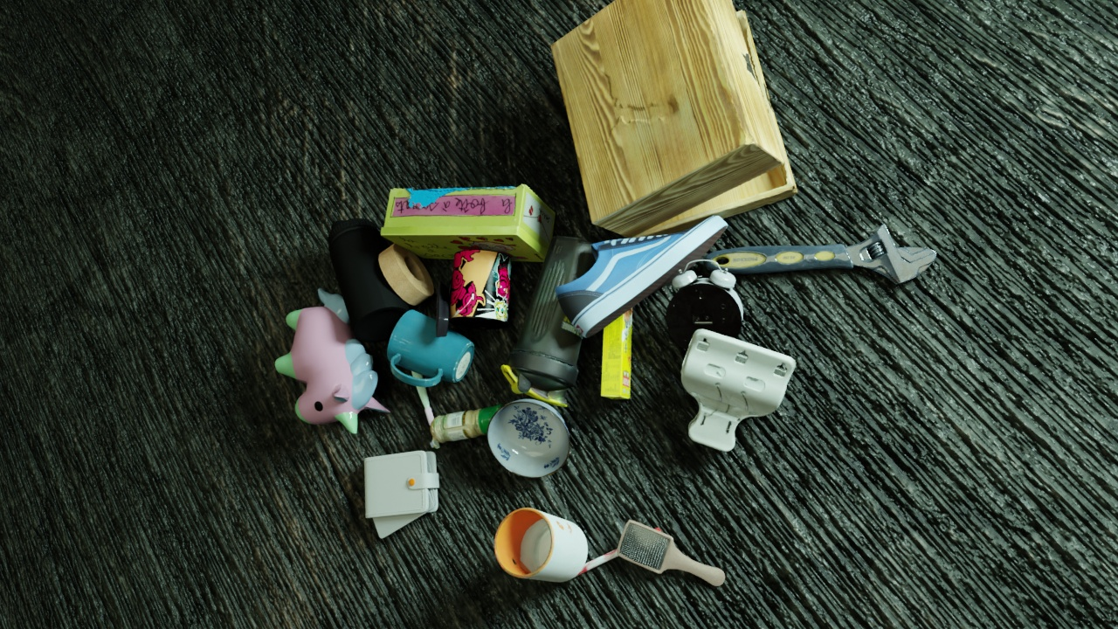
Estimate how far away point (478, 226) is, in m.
1.10
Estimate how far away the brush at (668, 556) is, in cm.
99.0
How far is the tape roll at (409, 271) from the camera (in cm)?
118.3
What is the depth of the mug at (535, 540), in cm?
101.0
